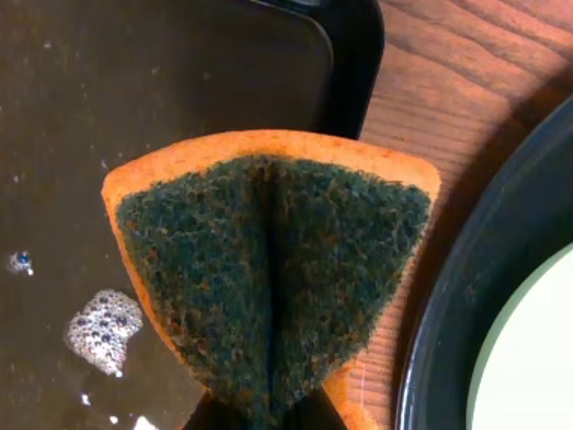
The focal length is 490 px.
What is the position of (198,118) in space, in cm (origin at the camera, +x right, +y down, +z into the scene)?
(-3.6, -3.9, 19.5)

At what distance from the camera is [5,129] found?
18.2 centimetres

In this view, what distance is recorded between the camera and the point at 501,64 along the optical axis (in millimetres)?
220

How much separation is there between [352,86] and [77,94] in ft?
0.34

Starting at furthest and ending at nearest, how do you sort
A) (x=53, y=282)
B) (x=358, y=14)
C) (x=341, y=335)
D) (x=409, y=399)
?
1. (x=409, y=399)
2. (x=53, y=282)
3. (x=358, y=14)
4. (x=341, y=335)

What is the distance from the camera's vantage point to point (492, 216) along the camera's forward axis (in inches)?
8.63

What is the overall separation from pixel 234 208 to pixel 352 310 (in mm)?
24

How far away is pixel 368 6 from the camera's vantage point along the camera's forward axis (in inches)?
6.47

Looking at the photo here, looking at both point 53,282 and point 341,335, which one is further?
point 53,282

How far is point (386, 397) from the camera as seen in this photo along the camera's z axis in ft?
0.75

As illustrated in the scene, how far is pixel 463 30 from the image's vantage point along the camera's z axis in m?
0.21

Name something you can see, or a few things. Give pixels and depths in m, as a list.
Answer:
- orange-and-green sponge (275, 258): 0.081 m

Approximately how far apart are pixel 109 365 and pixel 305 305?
0.499ft

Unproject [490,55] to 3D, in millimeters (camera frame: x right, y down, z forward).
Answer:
(89, -70, 218)

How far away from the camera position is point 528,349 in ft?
0.76

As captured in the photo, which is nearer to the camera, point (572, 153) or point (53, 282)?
point (53, 282)

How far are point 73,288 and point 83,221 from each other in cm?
2.8

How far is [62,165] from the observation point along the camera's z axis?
0.617 feet
